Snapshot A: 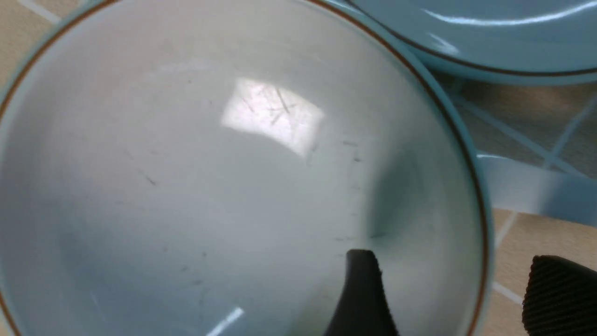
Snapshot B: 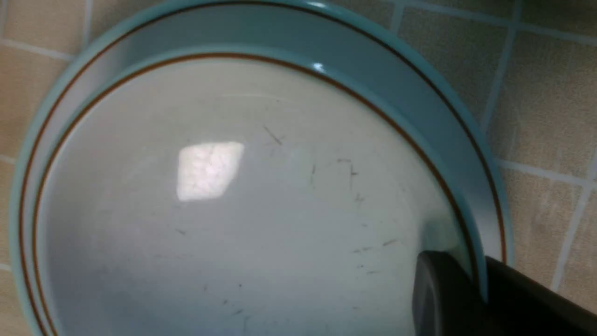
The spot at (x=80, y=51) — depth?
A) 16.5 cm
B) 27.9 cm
A) 16.5 cm
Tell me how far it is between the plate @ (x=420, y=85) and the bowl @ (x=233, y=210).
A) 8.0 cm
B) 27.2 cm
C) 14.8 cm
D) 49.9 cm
A) 8.0 cm
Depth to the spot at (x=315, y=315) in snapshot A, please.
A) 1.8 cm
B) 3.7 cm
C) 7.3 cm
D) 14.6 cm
D) 14.6 cm
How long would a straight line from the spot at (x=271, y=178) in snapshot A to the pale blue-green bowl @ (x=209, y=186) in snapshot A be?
2.1 cm.
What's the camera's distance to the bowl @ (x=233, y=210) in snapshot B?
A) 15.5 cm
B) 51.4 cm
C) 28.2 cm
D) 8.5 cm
A) 15.5 cm
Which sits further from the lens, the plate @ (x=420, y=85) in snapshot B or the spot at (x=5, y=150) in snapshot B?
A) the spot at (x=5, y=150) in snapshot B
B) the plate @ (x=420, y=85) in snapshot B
A) the spot at (x=5, y=150) in snapshot B
